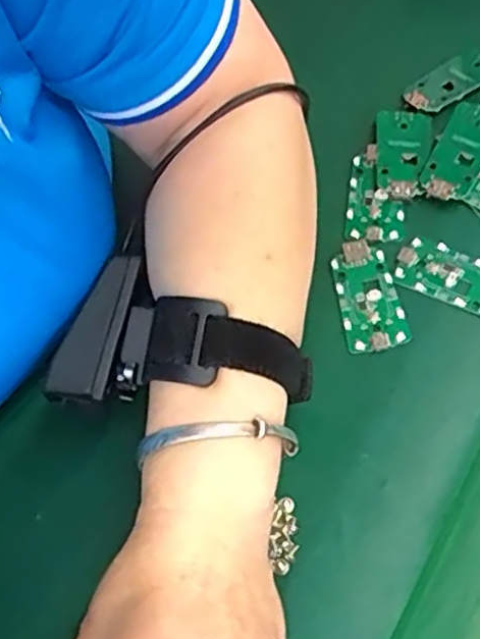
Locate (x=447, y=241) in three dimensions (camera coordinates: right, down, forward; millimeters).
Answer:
(114, -43, 372)

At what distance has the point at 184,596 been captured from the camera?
23.7cm

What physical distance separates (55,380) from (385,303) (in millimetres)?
172

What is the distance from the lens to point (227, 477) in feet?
0.848

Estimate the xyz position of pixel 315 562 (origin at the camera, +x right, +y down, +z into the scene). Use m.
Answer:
(0.034, 0.111, 0.305)

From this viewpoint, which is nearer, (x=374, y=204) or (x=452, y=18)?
(x=374, y=204)

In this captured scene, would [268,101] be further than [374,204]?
No

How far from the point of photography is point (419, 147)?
400 millimetres

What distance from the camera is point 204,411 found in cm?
26.5

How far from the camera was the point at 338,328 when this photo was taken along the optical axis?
1.177ft

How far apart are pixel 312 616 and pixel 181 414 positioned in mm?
112

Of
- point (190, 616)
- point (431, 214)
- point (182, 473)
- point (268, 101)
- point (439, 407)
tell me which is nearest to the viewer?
point (190, 616)

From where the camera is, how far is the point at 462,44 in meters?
0.484

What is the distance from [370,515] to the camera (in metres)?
0.311

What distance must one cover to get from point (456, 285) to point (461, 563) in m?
0.142

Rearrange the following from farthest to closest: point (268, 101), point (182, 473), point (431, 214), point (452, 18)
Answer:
point (452, 18) > point (431, 214) > point (268, 101) > point (182, 473)

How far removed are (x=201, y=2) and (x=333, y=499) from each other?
0.720 feet

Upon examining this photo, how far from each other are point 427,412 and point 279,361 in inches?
3.70

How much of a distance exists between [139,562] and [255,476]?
53 mm

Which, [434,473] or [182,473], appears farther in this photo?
[434,473]

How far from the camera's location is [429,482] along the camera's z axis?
317 millimetres

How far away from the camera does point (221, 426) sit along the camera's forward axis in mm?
263

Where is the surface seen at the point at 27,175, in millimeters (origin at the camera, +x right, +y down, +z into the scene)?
(-77, -52, 258)
